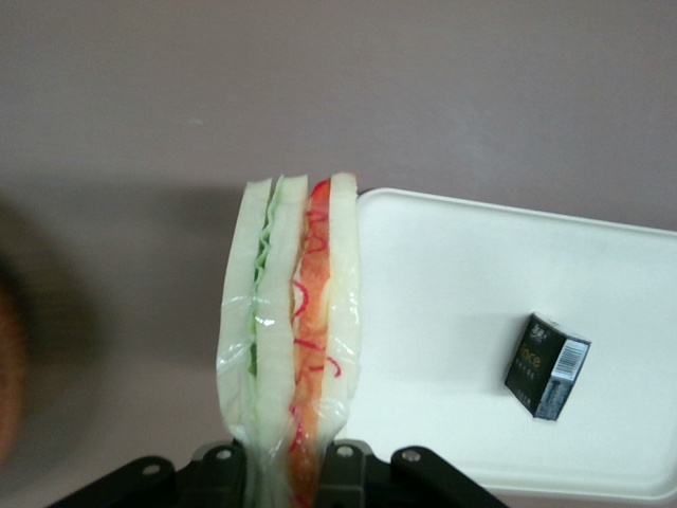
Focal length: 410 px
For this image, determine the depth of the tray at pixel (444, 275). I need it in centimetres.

35.5

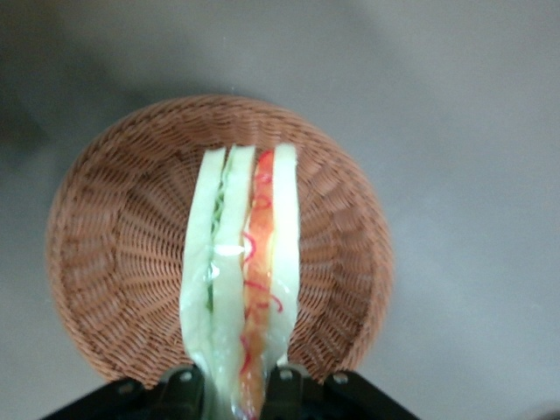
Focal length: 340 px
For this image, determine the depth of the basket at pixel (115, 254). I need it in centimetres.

32.5

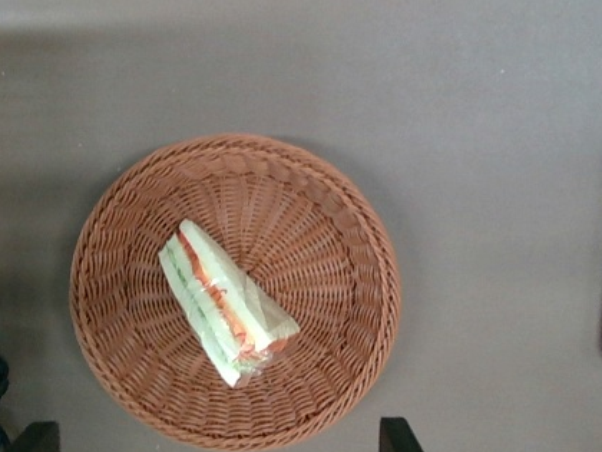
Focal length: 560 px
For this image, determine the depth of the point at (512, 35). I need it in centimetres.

50.4

